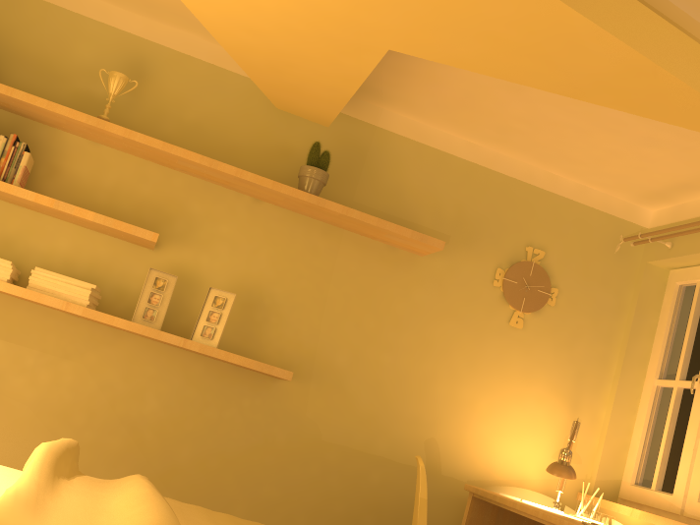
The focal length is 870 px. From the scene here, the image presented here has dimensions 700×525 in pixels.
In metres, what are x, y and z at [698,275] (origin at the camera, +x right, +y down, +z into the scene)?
(1.76, 0.07, 4.45)

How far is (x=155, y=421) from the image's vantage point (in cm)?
401

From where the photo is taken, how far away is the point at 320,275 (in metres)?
4.29

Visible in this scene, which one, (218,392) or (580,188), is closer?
(218,392)

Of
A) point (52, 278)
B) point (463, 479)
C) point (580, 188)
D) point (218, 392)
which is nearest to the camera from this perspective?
point (52, 278)

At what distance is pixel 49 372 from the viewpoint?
391 cm

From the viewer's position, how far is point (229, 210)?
420 cm

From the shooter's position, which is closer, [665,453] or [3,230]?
[3,230]

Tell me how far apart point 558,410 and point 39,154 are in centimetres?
287

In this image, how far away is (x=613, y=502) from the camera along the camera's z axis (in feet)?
13.8

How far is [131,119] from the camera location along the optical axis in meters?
4.12

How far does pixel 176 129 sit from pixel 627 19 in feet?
7.40

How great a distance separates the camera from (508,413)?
4.47 m

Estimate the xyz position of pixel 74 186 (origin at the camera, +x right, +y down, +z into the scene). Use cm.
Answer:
(-128, -35, 402)

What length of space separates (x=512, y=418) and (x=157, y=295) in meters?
1.90

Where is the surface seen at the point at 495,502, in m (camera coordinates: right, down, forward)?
(0.66, 1.08, 3.95)

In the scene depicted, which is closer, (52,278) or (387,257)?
(52,278)

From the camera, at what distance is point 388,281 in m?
4.37

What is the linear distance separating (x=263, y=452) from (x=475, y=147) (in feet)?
6.21

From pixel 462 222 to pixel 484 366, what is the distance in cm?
74

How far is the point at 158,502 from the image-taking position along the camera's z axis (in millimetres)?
2245

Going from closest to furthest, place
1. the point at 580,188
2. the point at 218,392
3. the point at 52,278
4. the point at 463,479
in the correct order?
the point at 52,278, the point at 218,392, the point at 463,479, the point at 580,188

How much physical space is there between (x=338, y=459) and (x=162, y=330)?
3.43 ft
